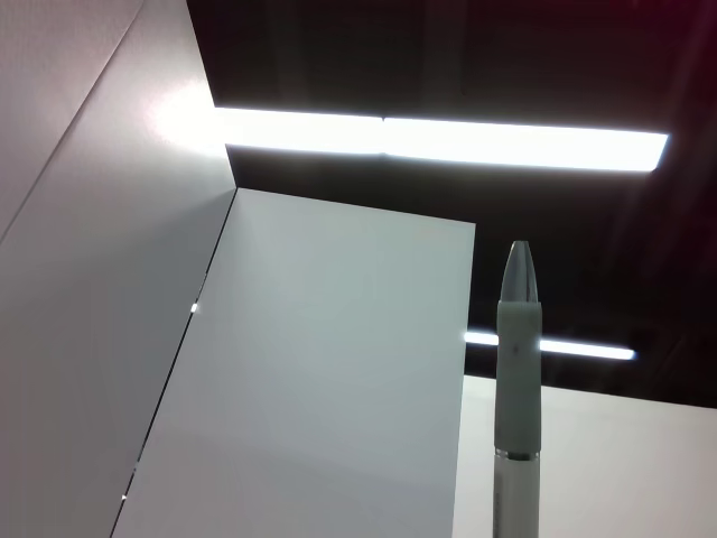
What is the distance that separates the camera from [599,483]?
119.76 inches

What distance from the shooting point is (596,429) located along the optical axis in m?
3.202

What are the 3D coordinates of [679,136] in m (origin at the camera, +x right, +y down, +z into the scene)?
(1.455, -0.603, 3.057)

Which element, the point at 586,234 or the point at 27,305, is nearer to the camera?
the point at 27,305

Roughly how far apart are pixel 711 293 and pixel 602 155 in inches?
56.50

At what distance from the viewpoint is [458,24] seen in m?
3.006

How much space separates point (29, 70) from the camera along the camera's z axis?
578 millimetres

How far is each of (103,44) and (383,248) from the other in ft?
1.743

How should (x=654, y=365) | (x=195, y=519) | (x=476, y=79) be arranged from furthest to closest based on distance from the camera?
1. (x=654, y=365)
2. (x=476, y=79)
3. (x=195, y=519)

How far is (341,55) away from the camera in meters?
3.317

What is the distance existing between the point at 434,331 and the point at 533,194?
2.775 meters

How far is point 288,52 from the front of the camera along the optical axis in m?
3.393

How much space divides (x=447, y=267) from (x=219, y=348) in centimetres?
36.9

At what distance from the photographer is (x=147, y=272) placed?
848 mm

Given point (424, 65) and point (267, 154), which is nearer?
point (424, 65)

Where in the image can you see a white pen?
(518,392)

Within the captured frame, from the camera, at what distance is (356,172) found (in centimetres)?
388.1

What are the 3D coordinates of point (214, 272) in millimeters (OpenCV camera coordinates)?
(-211, 2, 1056)
